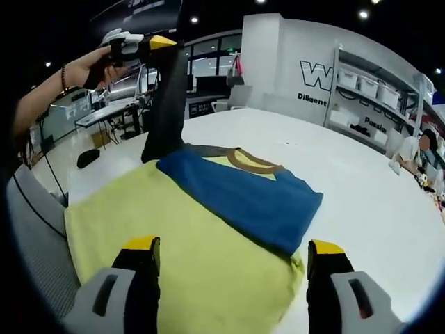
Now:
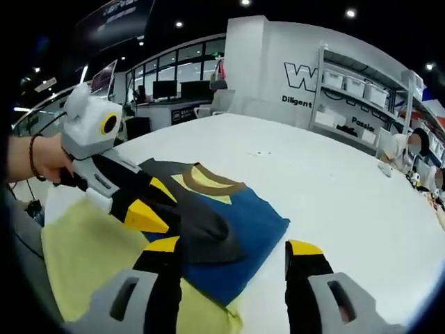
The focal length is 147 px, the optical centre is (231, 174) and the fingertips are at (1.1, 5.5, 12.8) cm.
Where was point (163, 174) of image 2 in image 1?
[208, 155]
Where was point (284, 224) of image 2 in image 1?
[319, 197]
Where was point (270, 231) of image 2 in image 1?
[309, 202]
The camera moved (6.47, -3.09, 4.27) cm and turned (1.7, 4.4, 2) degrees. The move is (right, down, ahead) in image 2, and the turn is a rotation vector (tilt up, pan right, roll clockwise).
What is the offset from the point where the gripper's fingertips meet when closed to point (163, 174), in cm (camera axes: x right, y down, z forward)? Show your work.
Same point in image 1: (208, 155)
Lens distortion: too large to triangulate
Depth ≈ 29.1 cm
Right of the camera ≈ -14.4 cm
Down from the camera ≈ 0.0 cm
Offset = (right, down, depth) - fingertips = (-14.4, 0.0, 29.1) - (1.1, 5.5, 12.8) = (-15.5, -5.5, 16.3) cm
Between the fingers? no
